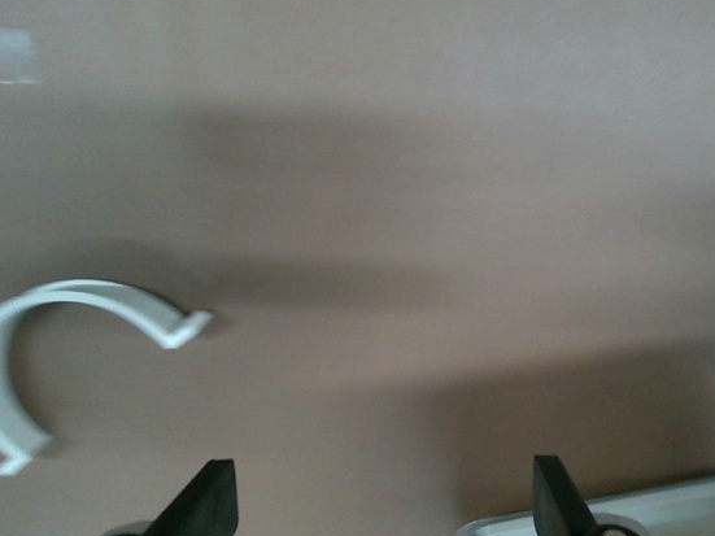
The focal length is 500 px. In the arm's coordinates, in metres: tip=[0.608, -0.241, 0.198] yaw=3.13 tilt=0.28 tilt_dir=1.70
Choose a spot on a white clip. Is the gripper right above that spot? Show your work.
White clip: pixel (120, 297)
Spot straight below the gripper: (391, 260)
Offset right in the image ≈ -0.187 m
Offset up in the image ≈ -0.015 m
Image right, in the arm's axes = (cos(yaw), sin(yaw)) = (cos(3.13), sin(3.13)) = (-1.000, 0.012)
Image up, in the arm's axes = (-sin(yaw), cos(yaw)) = (-0.012, -1.000)
Move = offset right × image right + offset up × image up = -0.187 × (-1.000, 0.012) + (-0.015) × (-0.012, -1.000) = (0.187, 0.013) m
Target = tip + move = (0.608, -0.241) + (0.187, 0.013) = (0.795, -0.228) m
Length of the move = √(0.187² + 0.013²) = 0.187 m
Lined up (within 0.02 m)? 0.187 ≥ 0.02, so no
